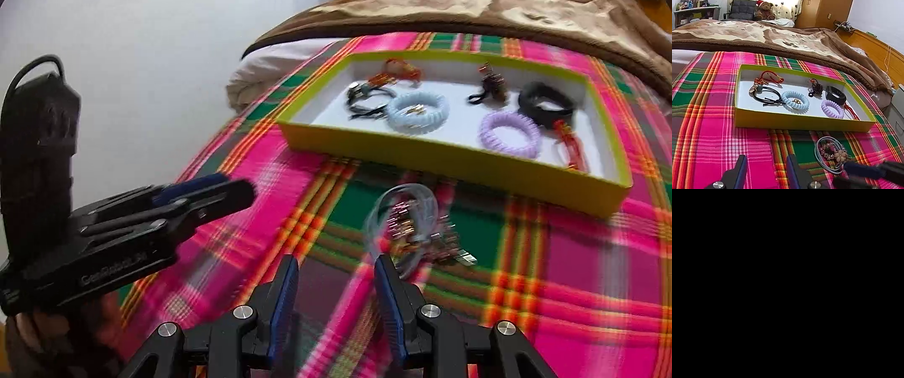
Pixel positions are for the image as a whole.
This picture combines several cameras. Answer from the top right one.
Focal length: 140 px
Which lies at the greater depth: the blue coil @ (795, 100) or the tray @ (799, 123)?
the blue coil

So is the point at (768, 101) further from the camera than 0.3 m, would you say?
no

